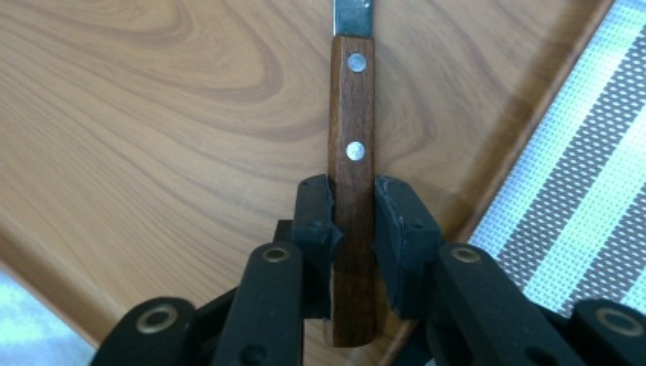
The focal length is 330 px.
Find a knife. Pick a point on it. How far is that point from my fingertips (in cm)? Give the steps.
Where the fingertips would meet: pixel (348, 201), depth ≈ 11.2 cm
Knife: pixel (351, 322), depth ≈ 9.0 cm
Ahead = object depth − fingertip depth = 9.0 − 11.2 = -2.2 cm
Right of the fingertips ≈ -0.1 cm
Down from the fingertips ≈ 3.2 cm
Distance = √(ahead² + right² + down²) = √((-2.2)² + (-0.1)² + 3.2²) = 3.9 cm
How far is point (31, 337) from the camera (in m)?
0.15
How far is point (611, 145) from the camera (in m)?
0.10
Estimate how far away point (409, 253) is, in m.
0.07
